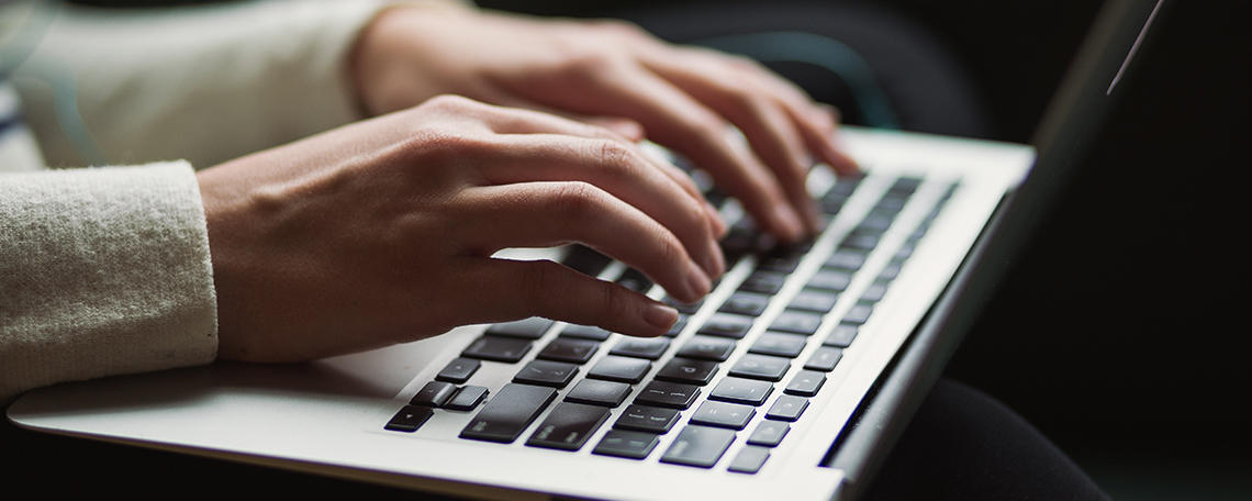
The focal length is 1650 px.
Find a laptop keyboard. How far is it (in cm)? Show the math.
Position in the image: (685, 352)
Opposite edges: (384, 427), (950, 191)
Span in pixels = sqrt((950 - 384)^2 + (427 - 191)^2) = 613 px
Real span: about 20.8 cm
Depth = focal length * real span / span in pixels = 1650 * 20.8 / 613 = 56.0 cm
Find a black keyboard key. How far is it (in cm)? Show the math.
Position in the image: (509, 412)
Opposite edges: (461, 437), (551, 388)
Span in pixels = sqrt((551 - 461)^2 + (437 - 388)^2) = 102 px
Real span: about 3.3 cm
Depth = focal length * real span / span in pixels = 1650 * 3.3 / 102 = 53.4 cm
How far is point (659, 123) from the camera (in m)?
0.731
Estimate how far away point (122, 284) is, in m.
0.554
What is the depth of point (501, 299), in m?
0.555
